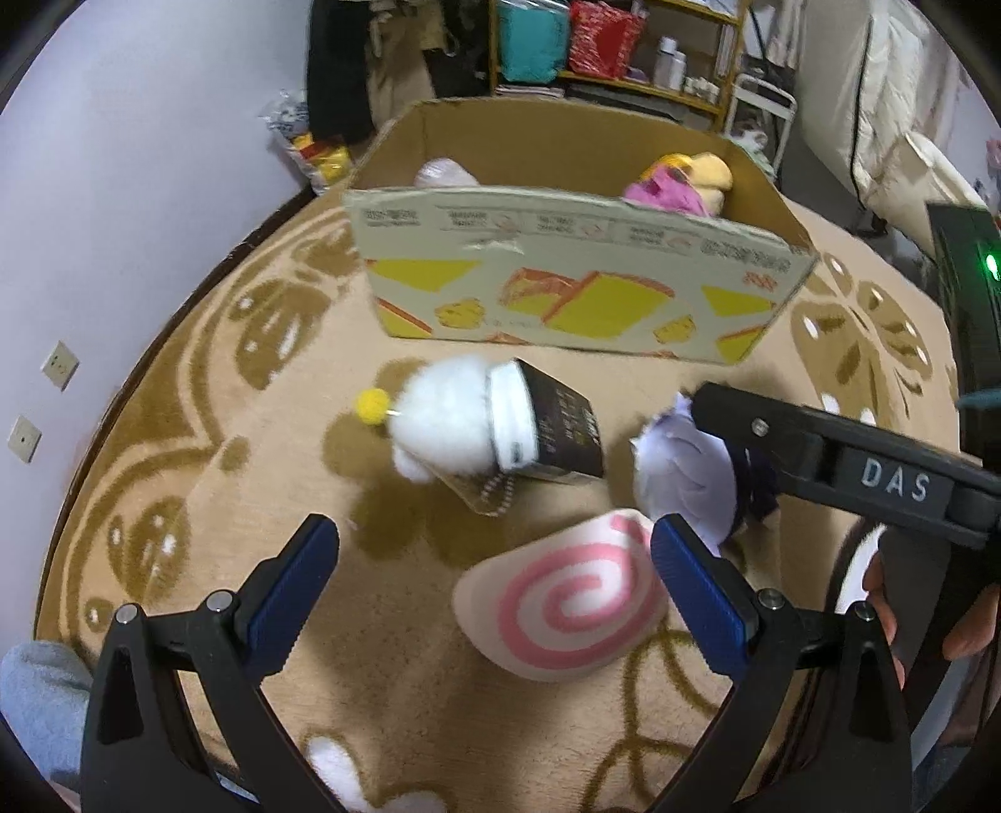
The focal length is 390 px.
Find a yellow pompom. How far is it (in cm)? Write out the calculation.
Pixel: (373, 402)
Edges: (366, 424), (378, 388)
Size in the image = √((378 - 366)² + (424 - 388)²) = 38 px
Real size ≈ 1.6 cm
Depth = focal length × real size / size in the image = 390 × 1.6 / 38 = 16.4 cm
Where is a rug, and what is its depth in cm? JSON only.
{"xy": [238, 436], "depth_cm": 19.8}
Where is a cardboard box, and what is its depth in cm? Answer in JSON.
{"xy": [537, 255], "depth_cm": 17.2}
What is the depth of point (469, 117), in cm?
22.0
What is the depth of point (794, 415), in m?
0.092
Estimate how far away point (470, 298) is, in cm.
20.3
